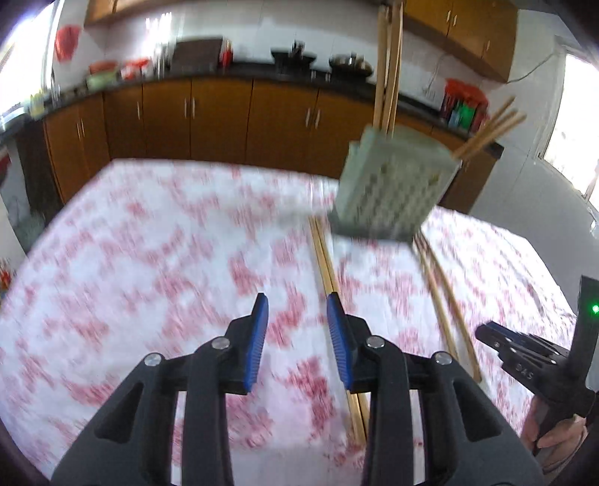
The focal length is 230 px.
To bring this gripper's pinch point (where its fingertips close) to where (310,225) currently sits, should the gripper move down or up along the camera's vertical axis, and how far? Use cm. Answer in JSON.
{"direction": "up", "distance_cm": 5.8}

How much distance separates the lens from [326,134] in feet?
4.19

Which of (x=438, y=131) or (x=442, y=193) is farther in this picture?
(x=438, y=131)

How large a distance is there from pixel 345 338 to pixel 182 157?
161.2cm

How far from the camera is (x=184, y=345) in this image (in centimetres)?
15.5

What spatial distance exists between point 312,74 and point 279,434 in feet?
5.36

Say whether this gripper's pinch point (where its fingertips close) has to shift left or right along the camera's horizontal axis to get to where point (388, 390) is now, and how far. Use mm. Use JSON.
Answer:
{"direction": "right", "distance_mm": 26}

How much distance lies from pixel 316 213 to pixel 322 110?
1136 millimetres

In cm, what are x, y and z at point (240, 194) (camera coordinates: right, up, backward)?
(-8.3, 7.1, -31.9)

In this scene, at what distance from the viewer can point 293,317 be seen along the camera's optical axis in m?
0.20

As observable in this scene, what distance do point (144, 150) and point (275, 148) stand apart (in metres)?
0.95

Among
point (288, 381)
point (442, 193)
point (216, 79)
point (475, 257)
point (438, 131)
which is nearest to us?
point (288, 381)

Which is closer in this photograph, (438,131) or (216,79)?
(216,79)

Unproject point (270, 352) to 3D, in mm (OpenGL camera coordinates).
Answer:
(-22, -86, -168)

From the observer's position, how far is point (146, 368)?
51mm

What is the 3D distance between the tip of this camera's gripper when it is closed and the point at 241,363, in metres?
0.07

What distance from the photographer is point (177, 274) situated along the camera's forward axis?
0.20 metres

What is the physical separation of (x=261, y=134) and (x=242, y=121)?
0.14 meters

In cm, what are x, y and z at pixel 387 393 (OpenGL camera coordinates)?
(2.5, -4.1, -5.1)

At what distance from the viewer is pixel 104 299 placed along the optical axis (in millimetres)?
157

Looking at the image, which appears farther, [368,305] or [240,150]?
[240,150]

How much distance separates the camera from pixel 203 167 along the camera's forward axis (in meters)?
0.36

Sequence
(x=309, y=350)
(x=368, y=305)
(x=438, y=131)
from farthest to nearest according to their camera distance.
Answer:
(x=438, y=131), (x=368, y=305), (x=309, y=350)

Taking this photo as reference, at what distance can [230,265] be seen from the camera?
22.4 centimetres

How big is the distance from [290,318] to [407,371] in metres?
0.14

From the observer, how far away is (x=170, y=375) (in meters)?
0.05

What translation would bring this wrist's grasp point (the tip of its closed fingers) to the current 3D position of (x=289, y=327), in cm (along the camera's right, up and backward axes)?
(-0.7, -3.7, -5.8)
